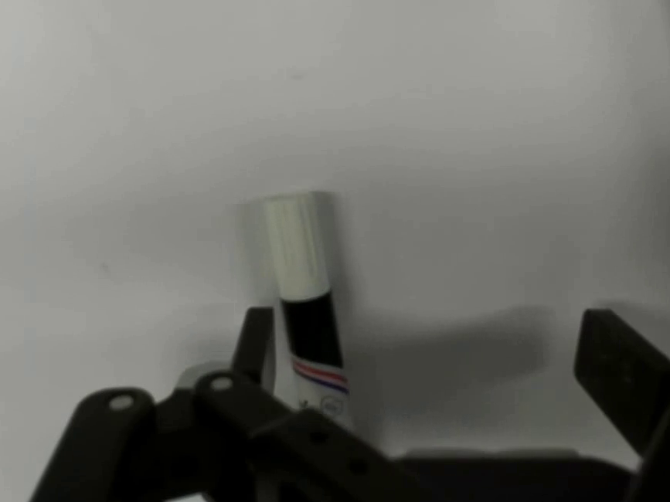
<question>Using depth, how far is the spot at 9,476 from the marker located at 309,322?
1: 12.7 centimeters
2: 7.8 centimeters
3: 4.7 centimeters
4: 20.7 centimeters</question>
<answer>1</answer>
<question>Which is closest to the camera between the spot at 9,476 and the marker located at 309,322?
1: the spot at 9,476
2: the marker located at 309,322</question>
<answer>2</answer>
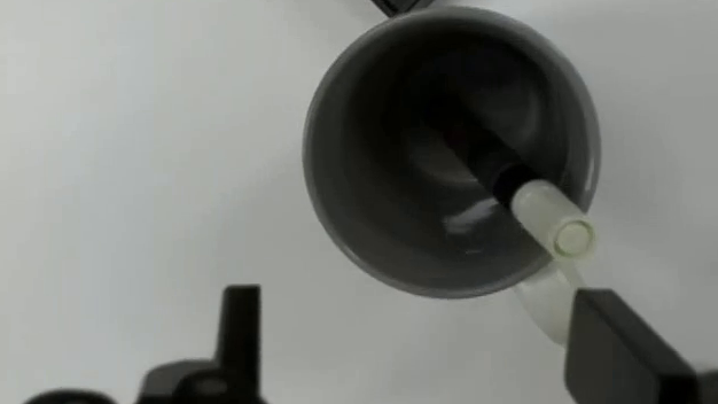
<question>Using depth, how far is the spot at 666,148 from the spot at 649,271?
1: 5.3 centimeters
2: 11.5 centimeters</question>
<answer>1</answer>
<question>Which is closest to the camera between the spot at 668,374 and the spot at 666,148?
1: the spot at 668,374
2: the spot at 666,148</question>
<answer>1</answer>
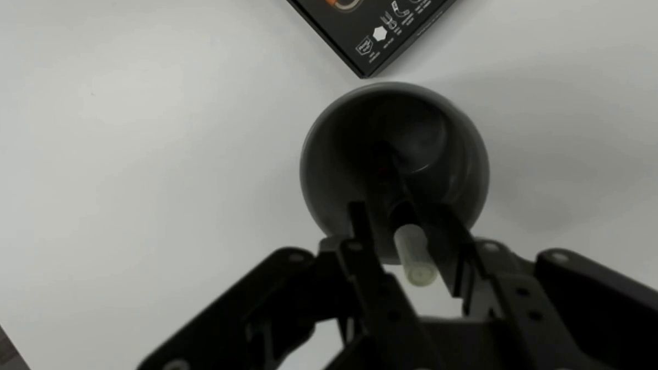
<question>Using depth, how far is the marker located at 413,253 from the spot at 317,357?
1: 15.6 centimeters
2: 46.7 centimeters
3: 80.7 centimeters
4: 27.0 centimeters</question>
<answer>4</answer>
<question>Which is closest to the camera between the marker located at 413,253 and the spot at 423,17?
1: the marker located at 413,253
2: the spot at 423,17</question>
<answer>1</answer>
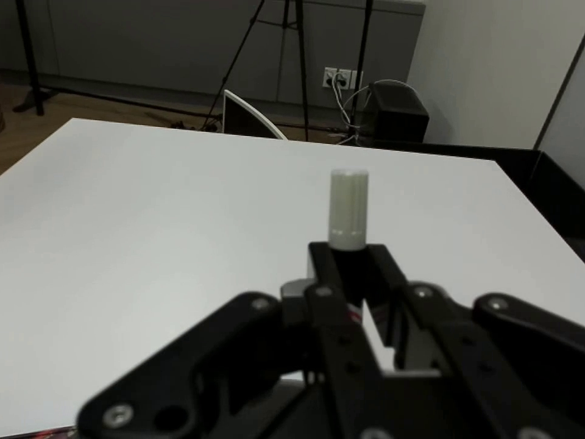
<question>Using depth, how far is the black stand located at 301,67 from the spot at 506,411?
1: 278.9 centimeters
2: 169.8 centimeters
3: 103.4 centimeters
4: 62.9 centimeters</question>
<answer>1</answer>
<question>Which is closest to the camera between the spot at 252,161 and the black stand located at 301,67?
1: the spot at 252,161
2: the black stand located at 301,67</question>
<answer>1</answer>
